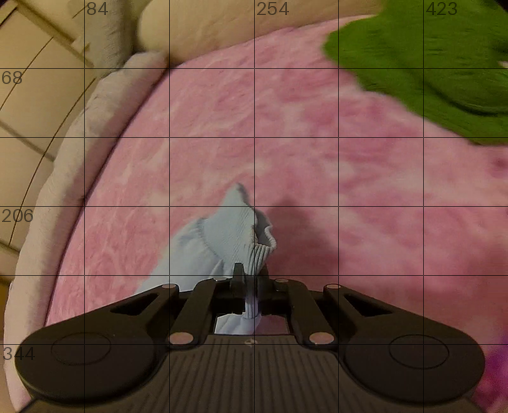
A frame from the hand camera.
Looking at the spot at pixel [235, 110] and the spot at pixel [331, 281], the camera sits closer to the spot at pixel [331, 281].
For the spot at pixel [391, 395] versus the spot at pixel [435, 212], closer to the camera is the spot at pixel [391, 395].
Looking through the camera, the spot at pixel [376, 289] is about 14.1 centimeters away.
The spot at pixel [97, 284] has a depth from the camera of 39.0 centimeters.
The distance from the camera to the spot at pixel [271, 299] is 9.0 centimeters.
